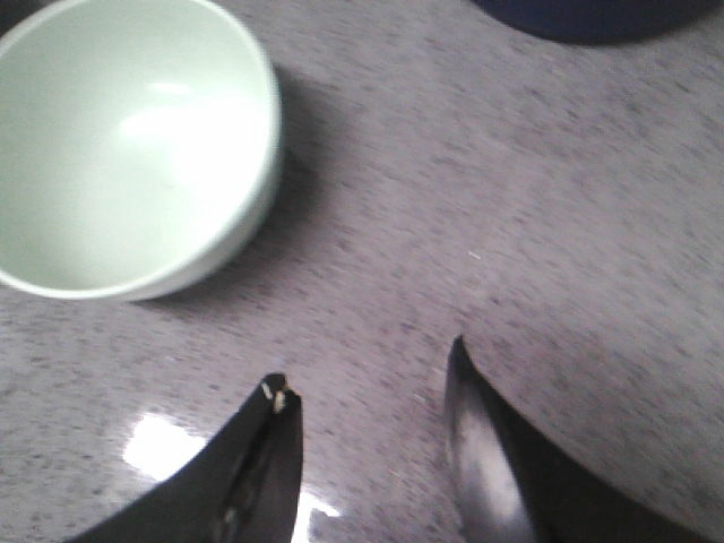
estimated depth of the surface at [339, 315] (centimetres) = 24
measured depth of the surface at [614, 312] (centimetres) = 22
the surface at [394, 470] depth from viewpoint (centimetres) = 21
